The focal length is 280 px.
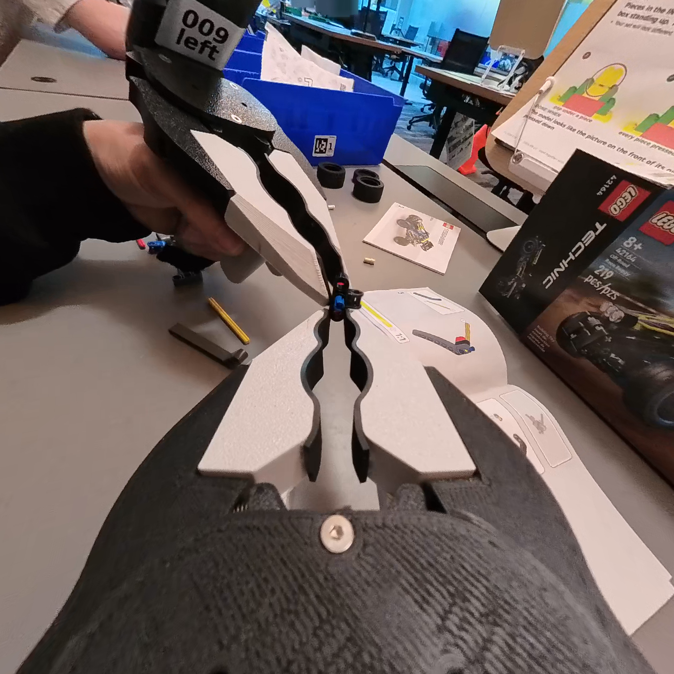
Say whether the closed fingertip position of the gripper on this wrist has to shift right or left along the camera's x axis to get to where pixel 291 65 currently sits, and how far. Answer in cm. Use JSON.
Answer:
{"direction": "left", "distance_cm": 8.2}

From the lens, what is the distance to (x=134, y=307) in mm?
215

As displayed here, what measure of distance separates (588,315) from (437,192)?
1.227ft

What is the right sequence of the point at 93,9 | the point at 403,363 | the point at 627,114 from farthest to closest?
the point at 93,9 → the point at 627,114 → the point at 403,363

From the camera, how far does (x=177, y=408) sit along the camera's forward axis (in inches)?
6.77

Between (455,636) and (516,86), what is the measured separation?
8.469 feet

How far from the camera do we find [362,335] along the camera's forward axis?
11.0cm

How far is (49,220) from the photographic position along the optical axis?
0.559 feet

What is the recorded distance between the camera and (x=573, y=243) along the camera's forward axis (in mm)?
222

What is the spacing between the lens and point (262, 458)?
0.07 m

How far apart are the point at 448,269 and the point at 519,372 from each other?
14.6 centimetres

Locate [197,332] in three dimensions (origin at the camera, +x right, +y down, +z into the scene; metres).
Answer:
(-0.104, -0.003, 0.211)

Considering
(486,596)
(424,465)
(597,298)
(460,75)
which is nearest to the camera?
(486,596)

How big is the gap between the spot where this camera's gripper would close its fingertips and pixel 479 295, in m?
0.23

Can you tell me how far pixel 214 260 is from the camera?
0.21 m

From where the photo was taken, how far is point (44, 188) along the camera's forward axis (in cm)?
16.2

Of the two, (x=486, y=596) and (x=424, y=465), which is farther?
(x=424, y=465)

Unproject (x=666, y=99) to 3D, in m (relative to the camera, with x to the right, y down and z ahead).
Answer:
(0.294, -0.212, 0.252)

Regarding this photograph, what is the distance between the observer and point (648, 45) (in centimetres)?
26.4

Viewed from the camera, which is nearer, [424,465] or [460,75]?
[424,465]

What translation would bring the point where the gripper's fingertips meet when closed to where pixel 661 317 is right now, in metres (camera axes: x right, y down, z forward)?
(0.213, 0.002, 0.032)

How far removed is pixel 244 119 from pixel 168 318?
0.14 metres

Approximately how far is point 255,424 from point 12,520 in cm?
14.6

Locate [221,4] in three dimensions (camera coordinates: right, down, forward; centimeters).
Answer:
(-5.7, -16.5, 14.0)

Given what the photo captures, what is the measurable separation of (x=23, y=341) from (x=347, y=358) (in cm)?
21.3

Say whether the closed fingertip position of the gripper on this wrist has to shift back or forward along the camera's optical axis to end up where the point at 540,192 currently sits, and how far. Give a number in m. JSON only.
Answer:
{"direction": "forward", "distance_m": 0.160}

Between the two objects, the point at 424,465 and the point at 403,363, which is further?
the point at 403,363
